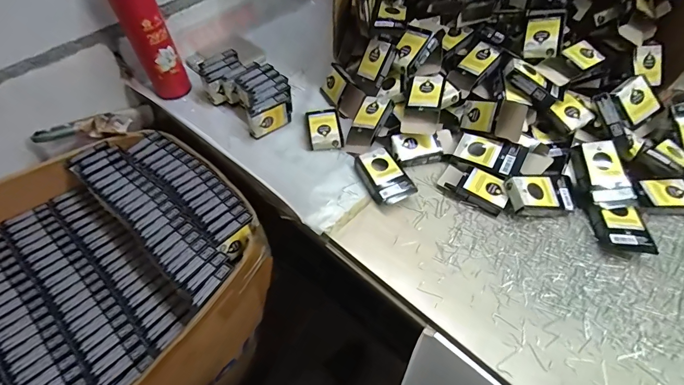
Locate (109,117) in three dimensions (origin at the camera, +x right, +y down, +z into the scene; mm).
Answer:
(-425, -137, 652)

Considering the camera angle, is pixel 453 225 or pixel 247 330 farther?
pixel 247 330

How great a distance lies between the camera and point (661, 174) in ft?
1.734

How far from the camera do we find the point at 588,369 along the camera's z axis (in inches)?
15.19

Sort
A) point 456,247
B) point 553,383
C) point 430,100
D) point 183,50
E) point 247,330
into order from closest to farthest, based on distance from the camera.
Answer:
point 553,383
point 456,247
point 430,100
point 247,330
point 183,50

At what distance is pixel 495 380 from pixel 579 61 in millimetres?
484

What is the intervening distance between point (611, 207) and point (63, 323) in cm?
78.1

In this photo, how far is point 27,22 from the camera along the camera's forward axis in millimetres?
569

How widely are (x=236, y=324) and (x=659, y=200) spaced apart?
653 millimetres

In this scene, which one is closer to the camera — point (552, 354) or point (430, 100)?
point (552, 354)

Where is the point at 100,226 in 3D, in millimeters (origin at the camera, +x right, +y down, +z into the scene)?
(-406, 57, 600)

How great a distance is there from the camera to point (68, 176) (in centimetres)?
62.5

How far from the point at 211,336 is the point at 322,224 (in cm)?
22.7

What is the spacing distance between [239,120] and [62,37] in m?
0.332

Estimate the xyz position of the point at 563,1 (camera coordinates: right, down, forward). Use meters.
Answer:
(0.368, -0.316, 0.590)

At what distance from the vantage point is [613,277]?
453mm

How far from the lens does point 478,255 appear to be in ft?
1.549

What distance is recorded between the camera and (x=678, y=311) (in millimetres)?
425

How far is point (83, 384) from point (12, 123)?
1.402 ft

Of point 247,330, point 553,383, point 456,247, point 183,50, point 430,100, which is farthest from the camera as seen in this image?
point 183,50

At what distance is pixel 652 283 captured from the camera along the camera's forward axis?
448 millimetres

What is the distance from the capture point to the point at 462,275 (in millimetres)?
455
